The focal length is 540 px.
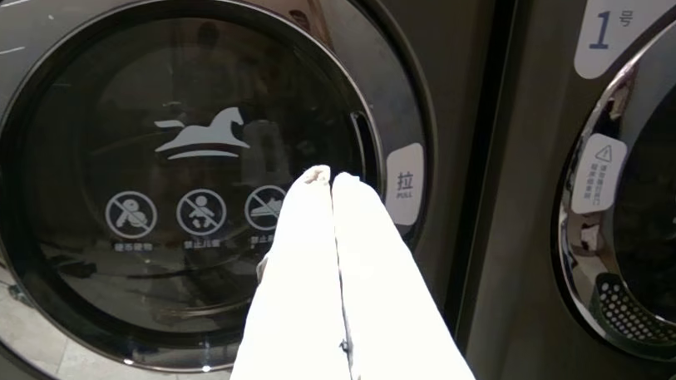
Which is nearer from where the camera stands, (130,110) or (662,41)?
(130,110)

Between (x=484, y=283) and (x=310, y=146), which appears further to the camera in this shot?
(x=484, y=283)

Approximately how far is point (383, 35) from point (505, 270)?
353mm

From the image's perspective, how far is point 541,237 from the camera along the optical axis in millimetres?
727

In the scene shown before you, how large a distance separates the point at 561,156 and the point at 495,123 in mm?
87

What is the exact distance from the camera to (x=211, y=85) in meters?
0.556

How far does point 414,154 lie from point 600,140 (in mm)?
226

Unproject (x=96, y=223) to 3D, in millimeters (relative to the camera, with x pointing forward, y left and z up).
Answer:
(563, 258, -35)

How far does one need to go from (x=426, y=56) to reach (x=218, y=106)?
0.229 m

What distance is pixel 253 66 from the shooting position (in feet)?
1.845

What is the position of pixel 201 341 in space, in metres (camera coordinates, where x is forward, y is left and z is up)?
(0.641, 0.164, -0.182)

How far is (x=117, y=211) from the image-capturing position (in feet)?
1.855

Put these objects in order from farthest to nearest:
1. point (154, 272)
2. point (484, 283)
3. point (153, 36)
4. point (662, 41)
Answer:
point (484, 283) > point (662, 41) > point (154, 272) > point (153, 36)

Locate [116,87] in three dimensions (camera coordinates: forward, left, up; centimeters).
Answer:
(52.6, 21.7, 10.0)

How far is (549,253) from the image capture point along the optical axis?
0.737m

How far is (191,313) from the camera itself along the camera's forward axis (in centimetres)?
62.7

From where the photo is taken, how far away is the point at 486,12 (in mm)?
633

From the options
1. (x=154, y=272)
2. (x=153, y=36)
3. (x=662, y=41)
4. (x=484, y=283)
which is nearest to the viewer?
(x=153, y=36)

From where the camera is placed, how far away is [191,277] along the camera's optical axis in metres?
0.613

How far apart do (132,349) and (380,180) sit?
348 millimetres

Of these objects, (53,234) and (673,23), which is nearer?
(53,234)

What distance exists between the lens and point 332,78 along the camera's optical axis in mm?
590

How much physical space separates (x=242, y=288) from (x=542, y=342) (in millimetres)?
437
